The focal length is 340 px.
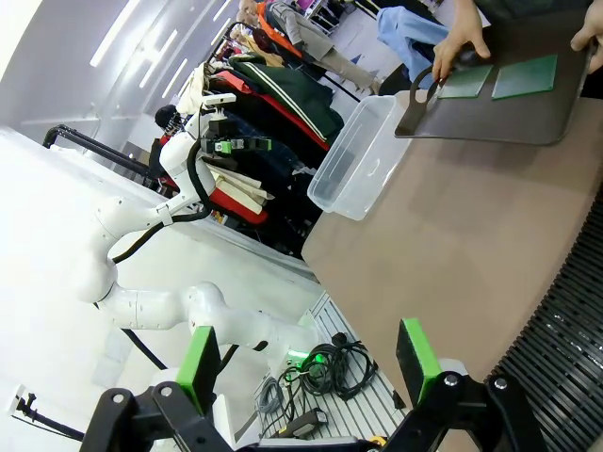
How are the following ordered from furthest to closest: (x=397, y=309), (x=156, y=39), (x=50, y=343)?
(x=156, y=39) > (x=50, y=343) > (x=397, y=309)

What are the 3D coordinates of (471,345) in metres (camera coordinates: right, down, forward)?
(0.247, 0.162, 0.436)

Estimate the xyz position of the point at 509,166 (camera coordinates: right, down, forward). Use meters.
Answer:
(0.359, -0.118, 0.507)

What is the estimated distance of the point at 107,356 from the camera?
2.011m

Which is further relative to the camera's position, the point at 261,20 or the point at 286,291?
the point at 261,20

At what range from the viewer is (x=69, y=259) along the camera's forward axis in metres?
1.729

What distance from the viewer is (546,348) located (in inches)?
12.51

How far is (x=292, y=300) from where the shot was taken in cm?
221.5

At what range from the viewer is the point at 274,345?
0.939m

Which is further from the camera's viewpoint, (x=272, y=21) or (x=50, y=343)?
(x=272, y=21)

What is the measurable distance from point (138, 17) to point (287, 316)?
343.2 cm

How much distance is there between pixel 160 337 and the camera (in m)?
1.769

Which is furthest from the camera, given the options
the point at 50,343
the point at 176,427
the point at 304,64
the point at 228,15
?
the point at 228,15

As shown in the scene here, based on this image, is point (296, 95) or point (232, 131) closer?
point (232, 131)

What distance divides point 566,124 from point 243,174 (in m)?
1.811

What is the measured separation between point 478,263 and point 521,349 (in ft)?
0.576

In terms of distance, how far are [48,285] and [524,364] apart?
93.33 inches

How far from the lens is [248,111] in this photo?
1.806 metres

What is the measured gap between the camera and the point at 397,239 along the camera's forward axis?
0.697 m

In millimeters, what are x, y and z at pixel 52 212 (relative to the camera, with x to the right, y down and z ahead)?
(-1466, -128, 1614)

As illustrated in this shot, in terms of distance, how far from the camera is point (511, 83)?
46.6 cm

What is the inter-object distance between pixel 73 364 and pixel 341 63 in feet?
11.579

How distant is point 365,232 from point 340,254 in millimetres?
92
